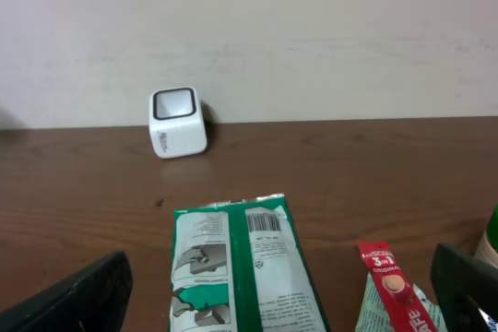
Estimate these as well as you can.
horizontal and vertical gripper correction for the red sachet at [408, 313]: 98 mm right / 119 mm down
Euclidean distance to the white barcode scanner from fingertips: 436 mm
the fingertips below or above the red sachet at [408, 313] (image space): above
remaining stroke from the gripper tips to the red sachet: 83 mm
